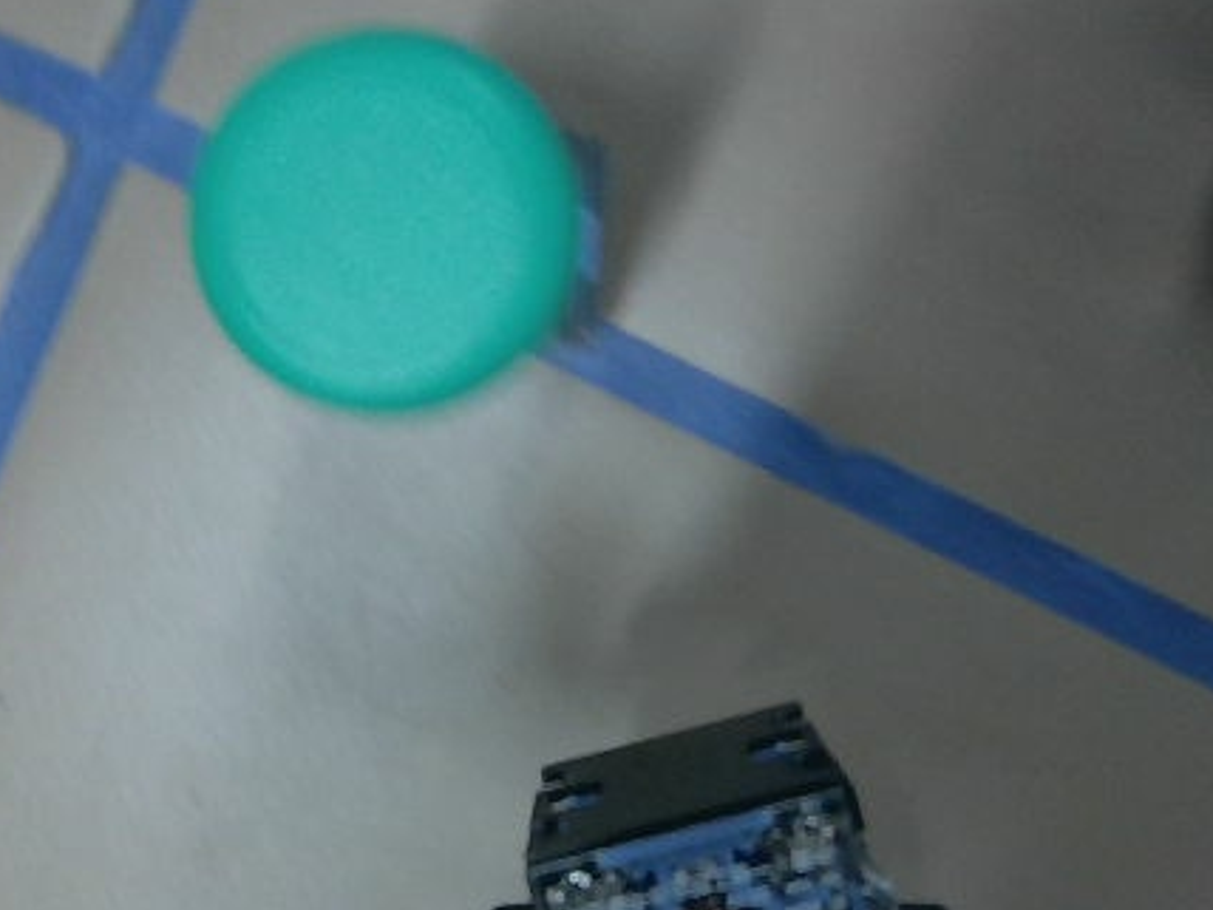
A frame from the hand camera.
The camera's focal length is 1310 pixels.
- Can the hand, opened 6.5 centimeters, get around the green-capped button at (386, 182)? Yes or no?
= yes
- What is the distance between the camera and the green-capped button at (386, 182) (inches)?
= 5.0
